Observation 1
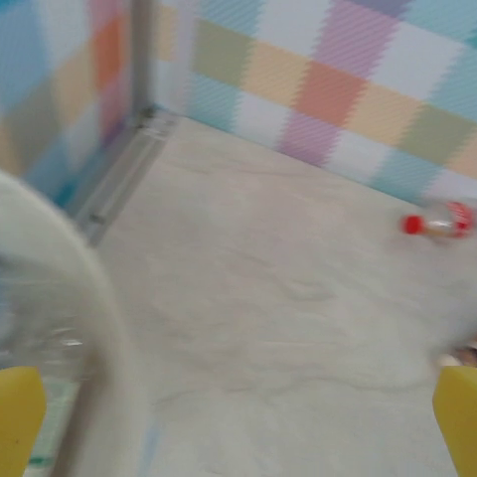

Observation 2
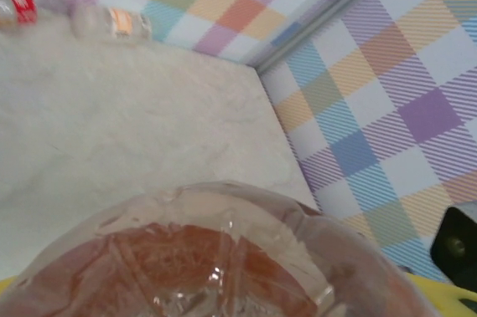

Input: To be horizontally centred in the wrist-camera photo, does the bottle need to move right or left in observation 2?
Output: right
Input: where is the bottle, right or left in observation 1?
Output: right
